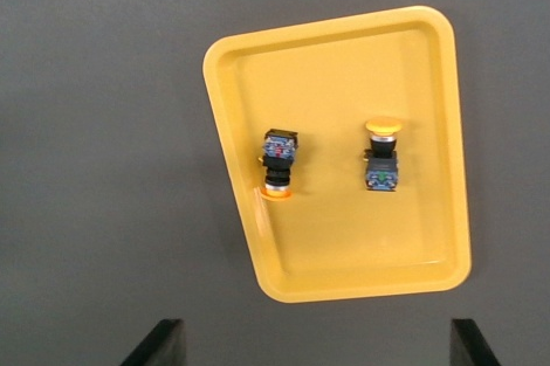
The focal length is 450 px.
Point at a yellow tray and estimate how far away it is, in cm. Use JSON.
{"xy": [337, 241], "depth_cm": 57.3}
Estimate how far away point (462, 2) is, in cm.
46.2
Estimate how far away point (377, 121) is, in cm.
50.2
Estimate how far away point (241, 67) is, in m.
0.50
